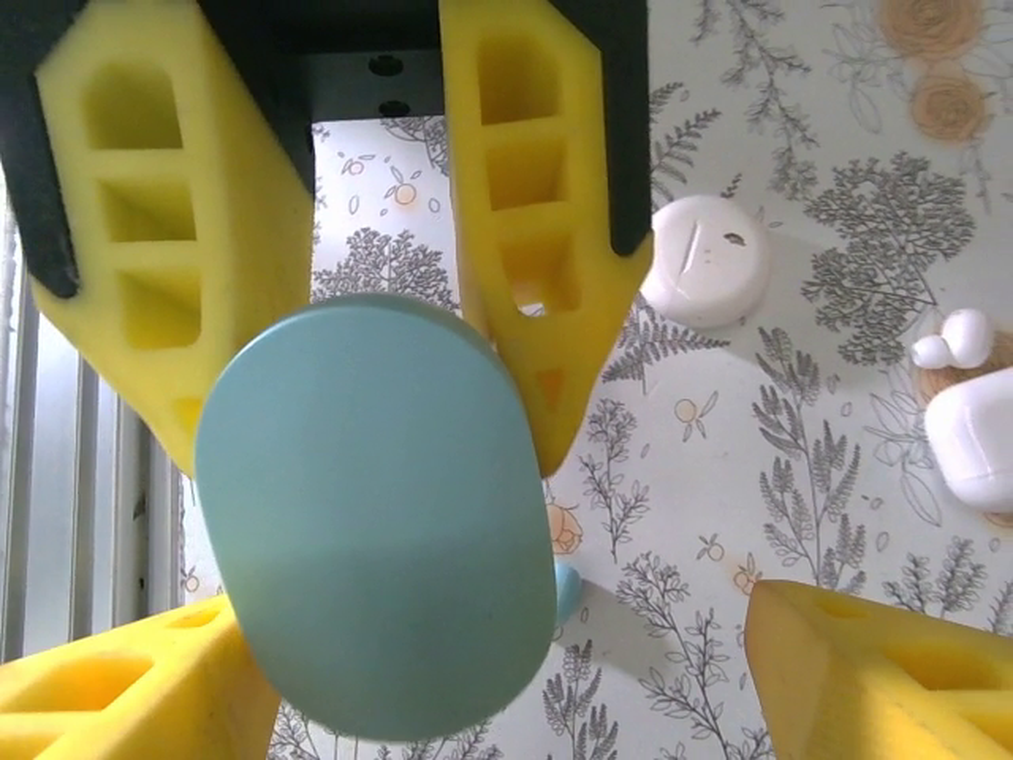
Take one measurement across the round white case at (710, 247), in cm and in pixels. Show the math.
Real size ≈ 4.8 cm
Opposite edges: (698, 329), (718, 197)
Size in the image = √((718 - 698)² + (329 - 197)²) = 134 px
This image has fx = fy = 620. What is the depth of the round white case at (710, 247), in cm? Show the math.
Depth = focal length × real size / size in the image = 620 × 4.8 / 134 = 22.2 cm
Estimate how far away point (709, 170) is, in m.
0.246
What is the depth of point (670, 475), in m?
0.229
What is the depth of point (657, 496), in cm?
22.9
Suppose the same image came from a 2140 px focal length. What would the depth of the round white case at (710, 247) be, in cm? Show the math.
Depth = focal length × real size / size in the image = 2140 × 4.8 / 134 = 76.7 cm
